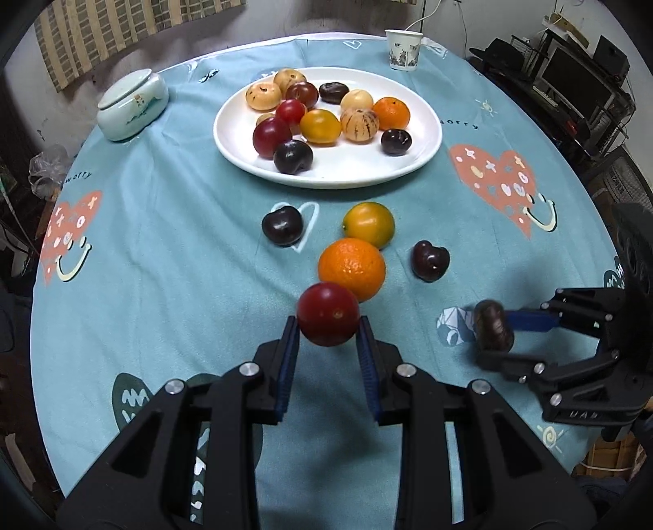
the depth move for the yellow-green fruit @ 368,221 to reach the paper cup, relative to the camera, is farther
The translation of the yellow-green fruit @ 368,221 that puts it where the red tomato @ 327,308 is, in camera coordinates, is 1.2 in left, 1.9 in down and 2.8 in back.
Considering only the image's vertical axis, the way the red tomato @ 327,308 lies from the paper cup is down.
